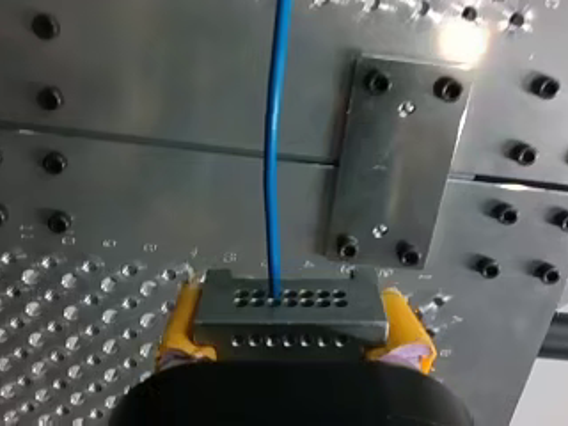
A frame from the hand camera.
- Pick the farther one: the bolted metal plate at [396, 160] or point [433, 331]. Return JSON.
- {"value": "point [433, 331]"}
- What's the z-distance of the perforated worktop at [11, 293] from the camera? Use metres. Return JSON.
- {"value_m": 0.278}
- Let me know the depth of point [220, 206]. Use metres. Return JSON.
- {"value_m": 0.257}
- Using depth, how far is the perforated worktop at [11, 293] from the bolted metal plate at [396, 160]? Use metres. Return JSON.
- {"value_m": 0.207}
